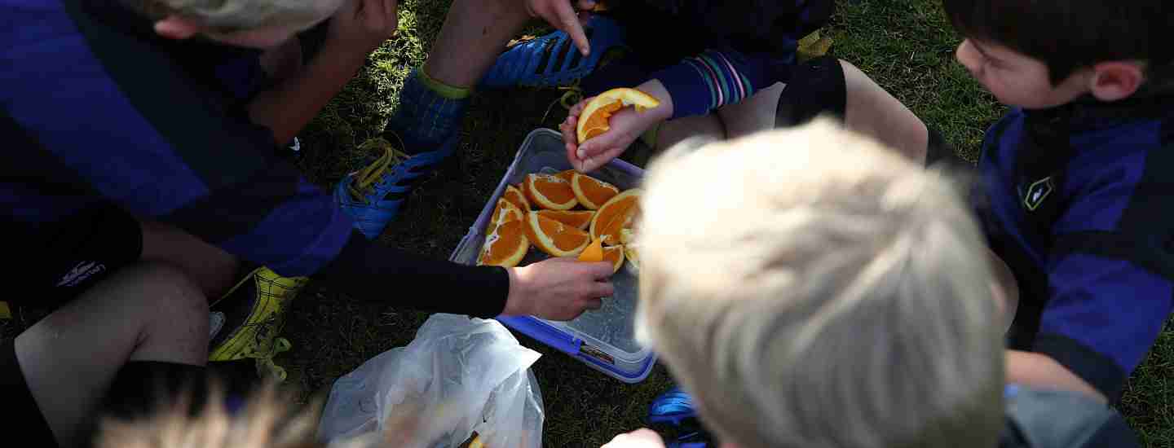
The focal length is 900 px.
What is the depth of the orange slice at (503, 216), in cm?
260.0
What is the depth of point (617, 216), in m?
2.59
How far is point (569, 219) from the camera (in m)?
2.64
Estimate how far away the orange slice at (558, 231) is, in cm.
257.8
